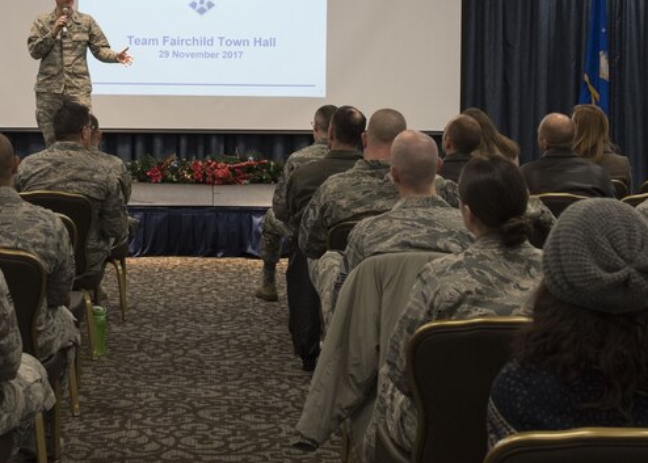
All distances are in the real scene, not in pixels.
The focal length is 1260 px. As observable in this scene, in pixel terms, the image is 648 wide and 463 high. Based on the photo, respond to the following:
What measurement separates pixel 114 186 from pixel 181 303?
194 cm

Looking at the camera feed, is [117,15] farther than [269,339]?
Yes

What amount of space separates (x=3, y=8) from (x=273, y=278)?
14.7 ft

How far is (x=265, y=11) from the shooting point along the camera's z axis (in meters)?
11.1

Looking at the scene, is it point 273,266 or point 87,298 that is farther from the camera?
point 273,266

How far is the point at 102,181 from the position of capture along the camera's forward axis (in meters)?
6.22

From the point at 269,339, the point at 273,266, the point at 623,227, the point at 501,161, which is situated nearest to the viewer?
the point at 623,227

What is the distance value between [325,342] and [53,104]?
6.60 meters

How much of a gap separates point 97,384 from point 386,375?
2838 mm

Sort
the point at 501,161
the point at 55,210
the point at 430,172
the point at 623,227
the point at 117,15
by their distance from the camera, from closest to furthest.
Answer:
the point at 623,227 < the point at 501,161 < the point at 430,172 < the point at 55,210 < the point at 117,15

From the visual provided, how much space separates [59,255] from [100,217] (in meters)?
1.98

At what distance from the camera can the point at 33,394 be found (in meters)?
3.36

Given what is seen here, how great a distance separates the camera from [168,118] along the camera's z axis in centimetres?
1122

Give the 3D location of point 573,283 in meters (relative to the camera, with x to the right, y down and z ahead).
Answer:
(0.40, 0.08, 2.06)

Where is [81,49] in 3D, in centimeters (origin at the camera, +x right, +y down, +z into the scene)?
(-189, -143, 973)

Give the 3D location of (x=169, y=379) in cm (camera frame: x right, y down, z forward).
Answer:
(-72, 69, 587)

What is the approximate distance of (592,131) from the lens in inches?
278

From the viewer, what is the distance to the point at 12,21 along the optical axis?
36.8ft

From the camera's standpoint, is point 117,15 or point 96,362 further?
point 117,15

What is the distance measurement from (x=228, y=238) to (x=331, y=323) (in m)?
6.97

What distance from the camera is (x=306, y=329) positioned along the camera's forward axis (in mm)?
6189

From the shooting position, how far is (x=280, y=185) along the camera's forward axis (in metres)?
6.66

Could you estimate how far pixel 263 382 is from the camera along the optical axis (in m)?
5.88
